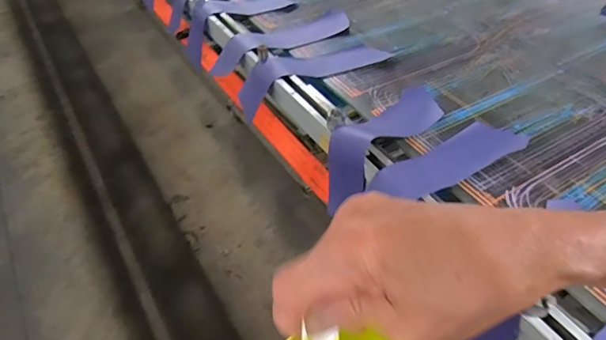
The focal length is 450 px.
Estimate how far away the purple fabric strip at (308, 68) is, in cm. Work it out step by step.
Endpoints: (246, 121), (391, 54)
Actual span ≈ 38.9 cm
Apparent span = sqrt((391 - 246)^2 + (121 - 54)^2) = 160 px
Distance from the camera = focal length * actual span / apparent span = 450 * 38.9 / 160 = 109.4 cm
